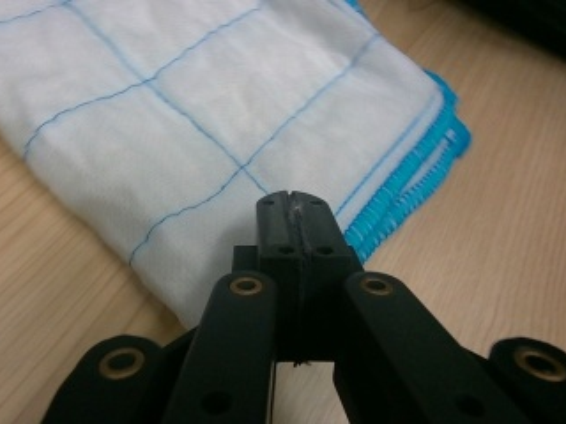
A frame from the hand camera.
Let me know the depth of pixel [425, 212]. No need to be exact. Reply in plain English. 0.14 m.
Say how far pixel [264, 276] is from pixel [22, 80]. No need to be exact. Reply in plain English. 0.12 m or so.
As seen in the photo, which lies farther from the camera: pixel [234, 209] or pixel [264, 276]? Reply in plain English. I'd go with pixel [234, 209].
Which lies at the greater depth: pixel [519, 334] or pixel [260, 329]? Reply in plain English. Pixel [519, 334] is farther.
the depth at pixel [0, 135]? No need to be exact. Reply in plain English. Estimated at 0.12 m.
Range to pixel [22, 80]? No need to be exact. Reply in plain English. About 0.13 m.
